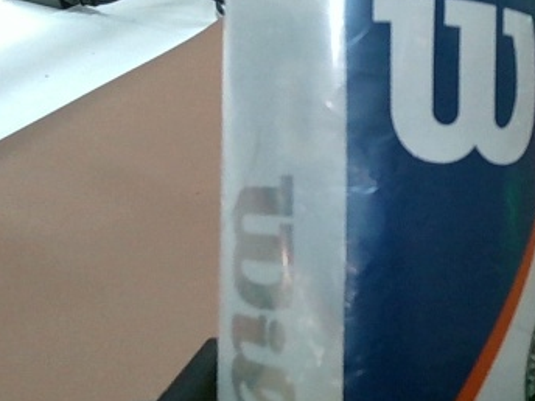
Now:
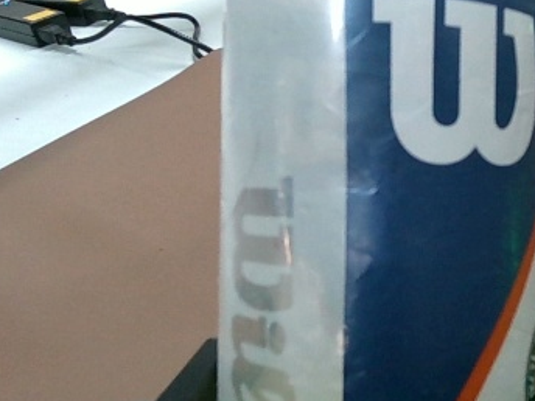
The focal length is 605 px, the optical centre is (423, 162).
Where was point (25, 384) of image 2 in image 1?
[72, 318]
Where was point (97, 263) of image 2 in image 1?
[134, 207]
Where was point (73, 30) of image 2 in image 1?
out of view
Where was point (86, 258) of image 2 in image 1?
[123, 203]
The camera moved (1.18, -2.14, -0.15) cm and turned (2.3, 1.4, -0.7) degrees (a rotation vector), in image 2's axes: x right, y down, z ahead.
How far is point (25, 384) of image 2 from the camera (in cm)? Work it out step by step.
Same point in image 1: (72, 318)
Lens distortion: small
Without the rotation = (72, 318) rotated by (-2.3, -1.4, 0.7) degrees = (46, 342)
Parallax in y = 342 − 384 = -42 px
Pixels from centre = 342 − 162 = 180 px
Depth = (focal length × move down − pixels from centre × move ahead) / parallax = (605 × (-2.14) − 180 × (-0.15)) / (-42) = (-1294.7 − (-27)) / (-42) = -1267.7 / (-42) = 30.2 cm
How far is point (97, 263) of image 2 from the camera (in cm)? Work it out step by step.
Same point in image 1: (134, 207)
Lens distortion: small
Without the rotation = (134, 207) rotated by (-2.3, -1.4, 0.7) degrees = (114, 229)
Parallax in y = 229 − 263 = -34 px
Pixels from centre = 229 − 162 = 67 px
Depth = (focal length × move down − pixels from centre × move ahead) / parallax = (605 × (-2.14) − 67 × (-0.15)) / (-34) = (-1294.7 − (-10.05)) / (-34) = -1284.65 / (-34) = 37.8 cm
